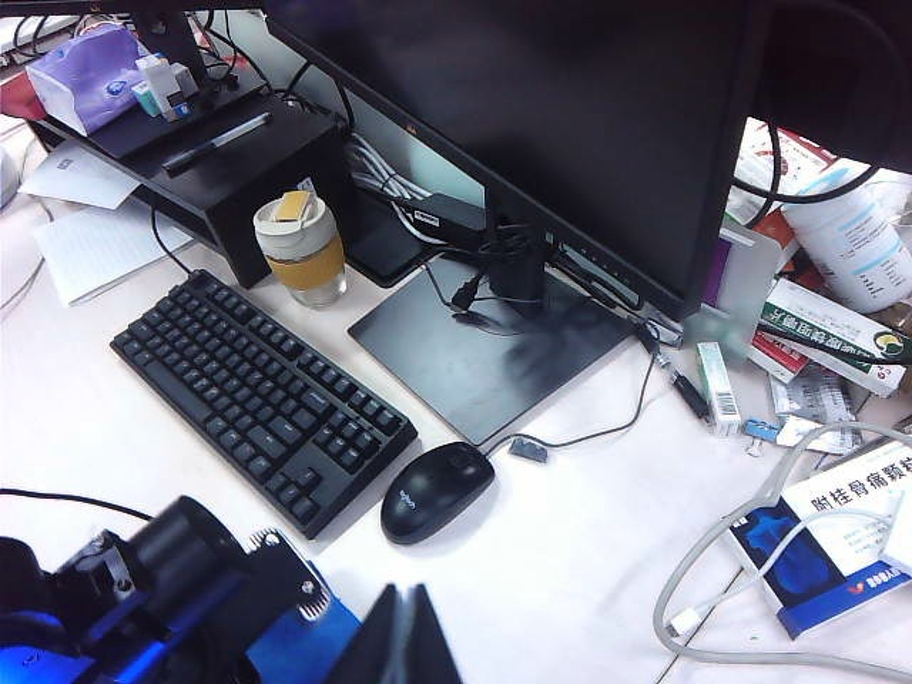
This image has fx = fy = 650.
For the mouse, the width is 6.2 centimetres.
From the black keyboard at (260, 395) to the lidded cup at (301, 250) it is 16.0 centimetres.
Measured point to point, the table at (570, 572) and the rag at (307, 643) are 21.4 centimetres apart.
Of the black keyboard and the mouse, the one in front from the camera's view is the mouse.
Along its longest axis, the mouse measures 10.9 centimetres.
